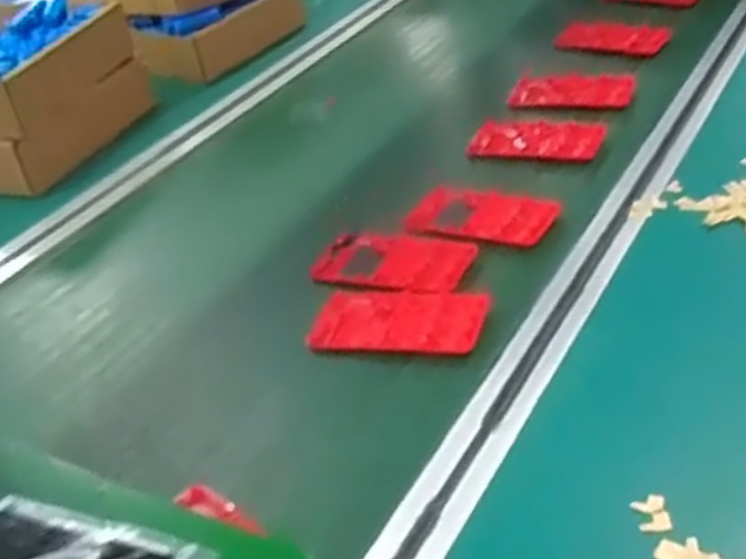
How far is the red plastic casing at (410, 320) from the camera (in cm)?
68.0
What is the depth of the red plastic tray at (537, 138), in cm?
89.1
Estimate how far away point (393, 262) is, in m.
0.74
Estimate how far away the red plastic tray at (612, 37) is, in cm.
106.2
